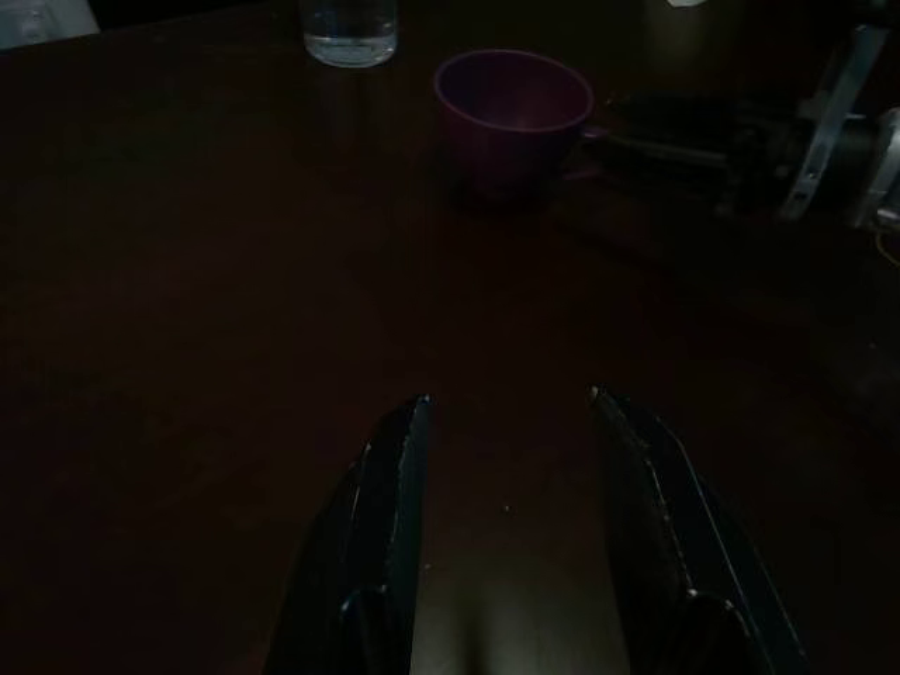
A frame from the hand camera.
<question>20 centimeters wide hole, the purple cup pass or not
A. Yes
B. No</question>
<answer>A. Yes</answer>
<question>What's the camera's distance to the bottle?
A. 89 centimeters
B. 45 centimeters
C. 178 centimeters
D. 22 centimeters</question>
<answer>B. 45 centimeters</answer>
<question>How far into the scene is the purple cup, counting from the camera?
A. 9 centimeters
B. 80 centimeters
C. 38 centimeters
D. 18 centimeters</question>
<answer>C. 38 centimeters</answer>
